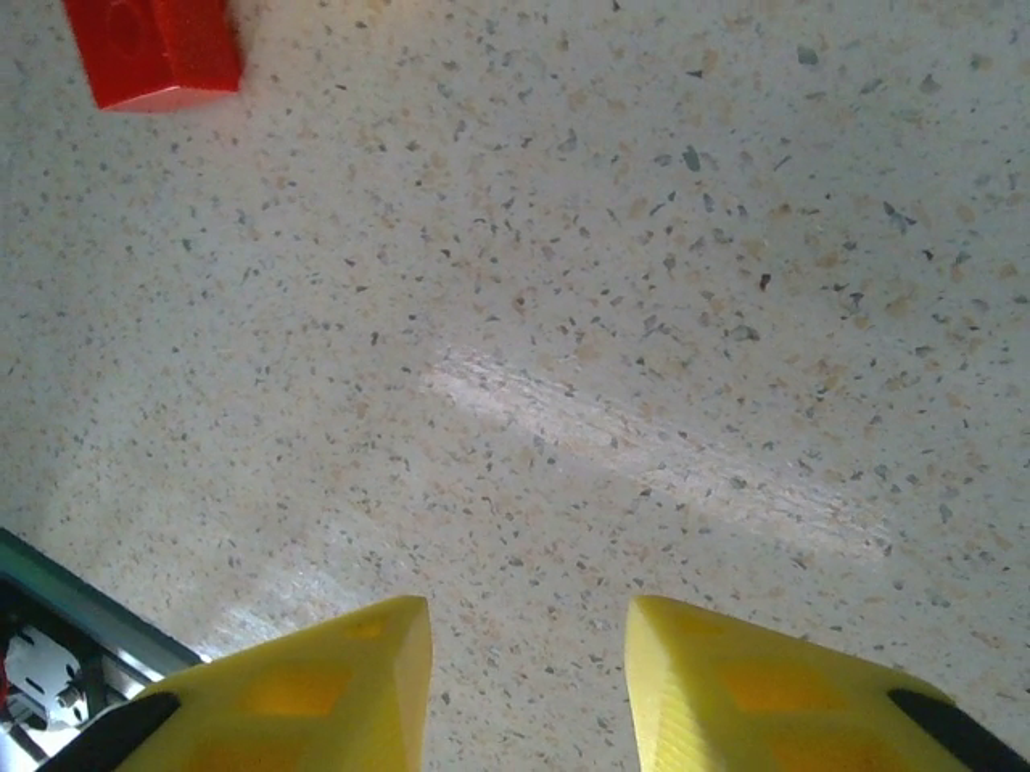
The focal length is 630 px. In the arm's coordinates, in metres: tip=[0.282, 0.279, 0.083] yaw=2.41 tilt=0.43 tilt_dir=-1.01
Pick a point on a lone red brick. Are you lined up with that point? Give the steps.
Lone red brick: pixel (153, 49)
Going straight down, the gripper lands at: (643, 439)
Gap right in the picture ≈ -0.115 m
Gap up in the picture ≈ 0.092 m
Picture right, in the arm's axes = (cos(yaw), sin(yaw)) = (cos(2.41), sin(2.41)) = (-0.744, 0.668)
Picture up, in the arm's axes = (-sin(yaw), cos(yaw)) = (-0.668, -0.744)
Move = gap right × picture right + gap up × picture up = -0.115 × (-0.744, 0.668) + 0.092 × (-0.668, -0.744) = (0.024, -0.145) m
Goal = tip + move = (0.282, 0.279) + (0.024, -0.145) = (0.306, 0.134) m
Distance to move = √(0.024² + (-0.145)²) = 0.147 m
Lined up (within 0.02 m)? 0.147 ≥ 0.02, so no
